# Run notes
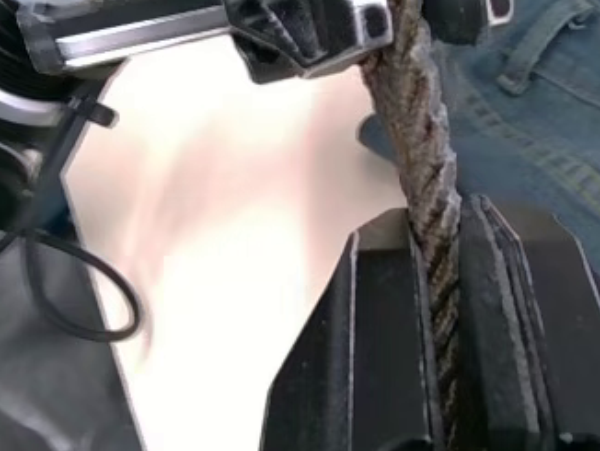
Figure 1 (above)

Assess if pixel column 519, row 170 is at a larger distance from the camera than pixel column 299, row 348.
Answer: Yes
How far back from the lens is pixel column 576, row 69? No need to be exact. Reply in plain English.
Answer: In camera coordinates, pixel column 576, row 69 has a depth of 28 cm.
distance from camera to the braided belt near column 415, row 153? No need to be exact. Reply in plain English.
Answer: From where the picture was taken, the braided belt near column 415, row 153 is about 8 cm away.
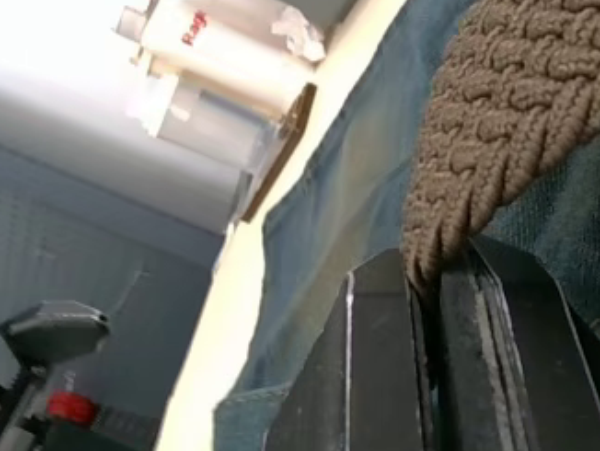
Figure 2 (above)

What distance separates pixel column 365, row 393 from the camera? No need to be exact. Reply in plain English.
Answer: Seen from the camera, pixel column 365, row 393 lies at a depth of 6 cm.
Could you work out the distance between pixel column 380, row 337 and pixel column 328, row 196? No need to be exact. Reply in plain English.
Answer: distance from pixel column 380, row 337 to pixel column 328, row 196 is roughly 33 cm
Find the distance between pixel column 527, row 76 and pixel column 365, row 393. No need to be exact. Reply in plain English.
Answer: The estimated distance from pixel column 365, row 393 to pixel column 527, row 76 is 4 cm.
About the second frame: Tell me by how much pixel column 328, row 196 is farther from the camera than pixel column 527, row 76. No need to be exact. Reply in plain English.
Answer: Depth-wise, pixel column 328, row 196 exceeds pixel column 527, row 76 by 33 cm.
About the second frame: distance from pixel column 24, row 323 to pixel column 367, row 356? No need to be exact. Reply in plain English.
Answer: The distance from pixel column 24, row 323 to pixel column 367, row 356 is 27 cm.
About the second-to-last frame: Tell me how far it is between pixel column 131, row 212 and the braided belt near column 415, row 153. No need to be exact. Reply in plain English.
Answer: The straight-line distance between pixel column 131, row 212 and the braided belt near column 415, row 153 is 34 cm.
